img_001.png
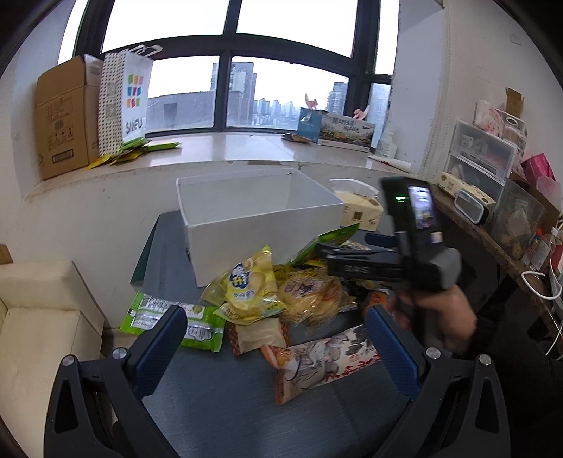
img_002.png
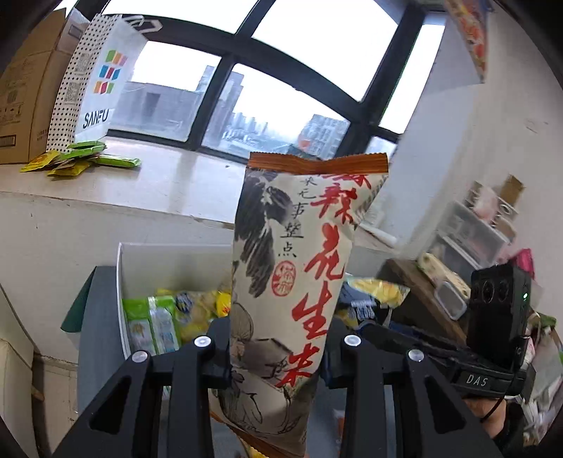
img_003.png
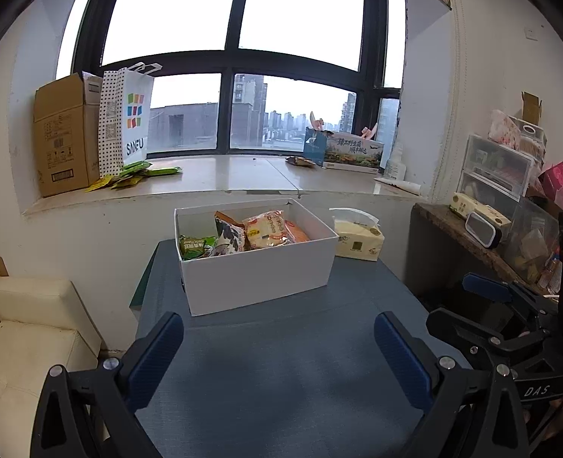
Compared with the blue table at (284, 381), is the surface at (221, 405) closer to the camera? yes
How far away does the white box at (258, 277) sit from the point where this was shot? 387 mm
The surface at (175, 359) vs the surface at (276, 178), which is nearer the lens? the surface at (175, 359)
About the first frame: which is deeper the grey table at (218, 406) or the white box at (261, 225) the white box
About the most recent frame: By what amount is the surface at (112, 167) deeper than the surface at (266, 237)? 212 mm
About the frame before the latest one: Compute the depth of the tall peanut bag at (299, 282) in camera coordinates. 71 mm
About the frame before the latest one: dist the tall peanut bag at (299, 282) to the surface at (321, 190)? 35 mm
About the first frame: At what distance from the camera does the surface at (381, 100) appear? 856 mm
